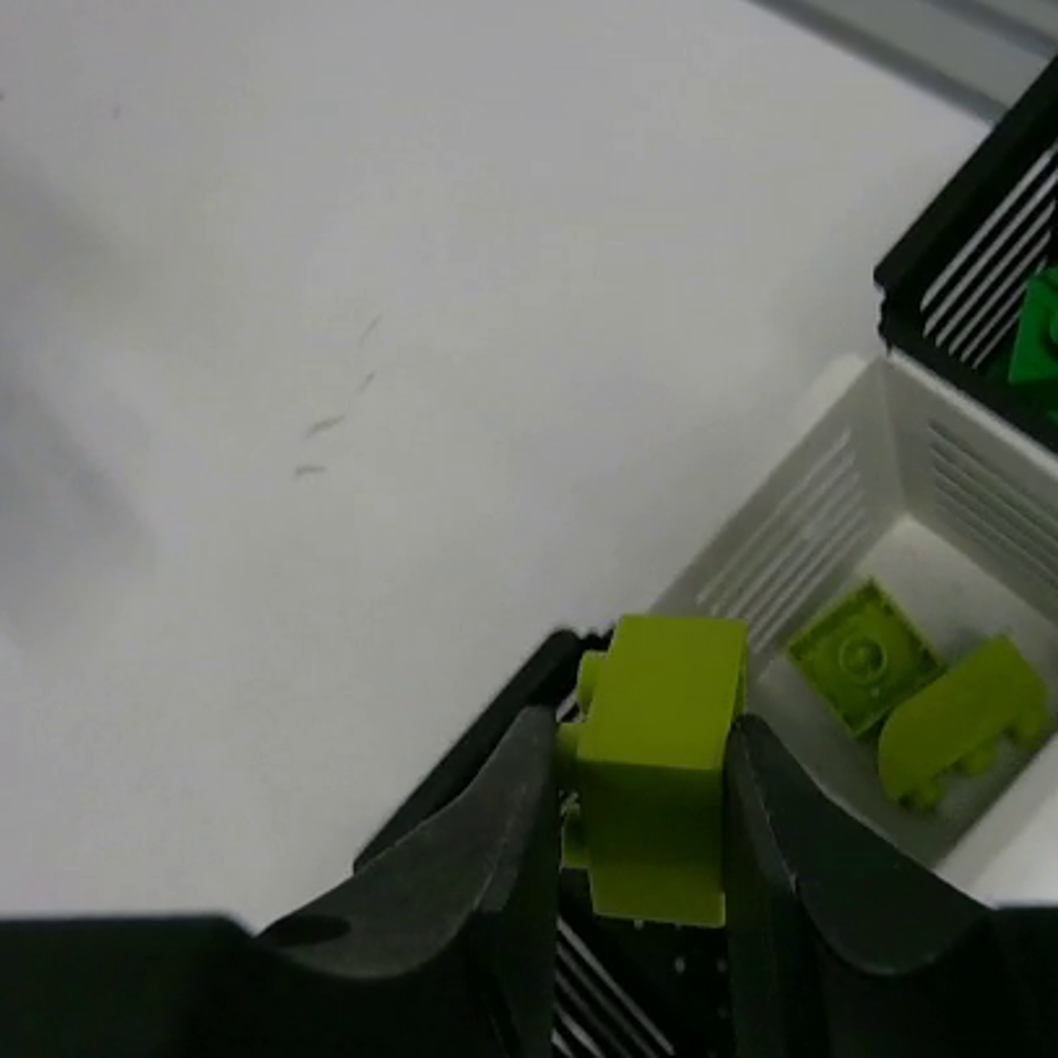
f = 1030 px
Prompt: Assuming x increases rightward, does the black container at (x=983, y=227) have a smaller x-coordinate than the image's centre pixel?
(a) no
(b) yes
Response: a

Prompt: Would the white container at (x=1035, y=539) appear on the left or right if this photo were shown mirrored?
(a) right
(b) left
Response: b

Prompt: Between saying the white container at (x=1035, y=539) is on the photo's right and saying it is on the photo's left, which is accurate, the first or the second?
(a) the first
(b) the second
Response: a

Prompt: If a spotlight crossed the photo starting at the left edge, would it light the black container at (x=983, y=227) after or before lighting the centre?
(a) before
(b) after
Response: b

